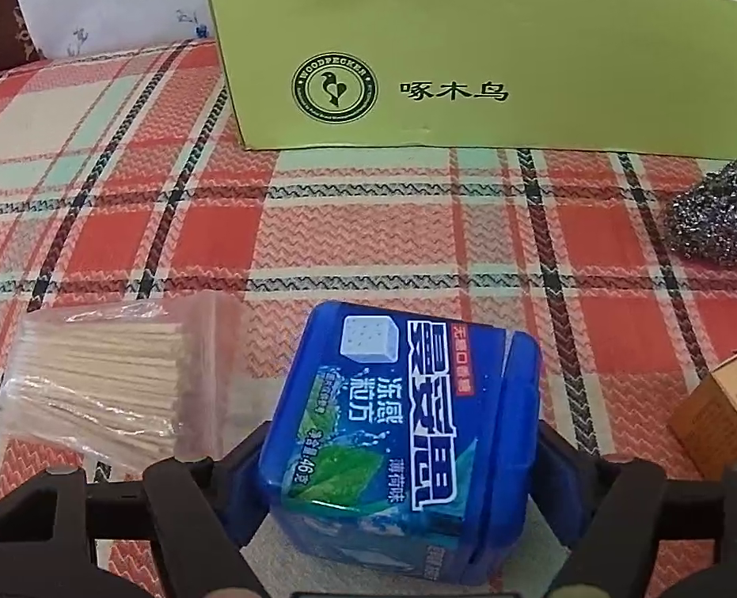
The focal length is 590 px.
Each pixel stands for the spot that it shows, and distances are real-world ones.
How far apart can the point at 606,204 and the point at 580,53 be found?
66mm

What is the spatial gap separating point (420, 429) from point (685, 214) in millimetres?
152

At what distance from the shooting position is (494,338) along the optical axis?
0.127 meters

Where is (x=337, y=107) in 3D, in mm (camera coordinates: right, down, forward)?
(-14, -83, 246)

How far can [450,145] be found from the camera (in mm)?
261

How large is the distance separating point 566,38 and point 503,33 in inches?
1.04

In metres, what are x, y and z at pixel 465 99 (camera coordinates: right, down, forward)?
(0.041, -0.086, 0.241)

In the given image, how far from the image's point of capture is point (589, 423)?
0.571ft

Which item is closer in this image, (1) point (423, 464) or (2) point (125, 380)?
(1) point (423, 464)

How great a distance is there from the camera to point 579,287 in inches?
8.25

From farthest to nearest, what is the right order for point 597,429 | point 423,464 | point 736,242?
point 736,242
point 597,429
point 423,464

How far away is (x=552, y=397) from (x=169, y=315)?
0.427ft

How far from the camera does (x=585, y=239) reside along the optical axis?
0.225m

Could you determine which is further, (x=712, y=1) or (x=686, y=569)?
(x=712, y=1)

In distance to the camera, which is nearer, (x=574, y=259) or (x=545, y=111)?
(x=574, y=259)

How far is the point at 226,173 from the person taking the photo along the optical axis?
0.256 metres

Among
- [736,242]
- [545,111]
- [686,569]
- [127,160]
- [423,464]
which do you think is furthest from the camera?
[127,160]

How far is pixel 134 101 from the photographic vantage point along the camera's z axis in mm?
306

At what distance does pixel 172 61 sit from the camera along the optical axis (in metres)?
0.339

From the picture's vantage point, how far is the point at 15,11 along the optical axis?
1.134 feet

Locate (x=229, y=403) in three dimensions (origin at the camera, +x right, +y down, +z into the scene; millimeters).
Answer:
(-46, 34, 186)

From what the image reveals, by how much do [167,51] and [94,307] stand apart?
221 mm

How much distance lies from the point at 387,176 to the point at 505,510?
17.3cm
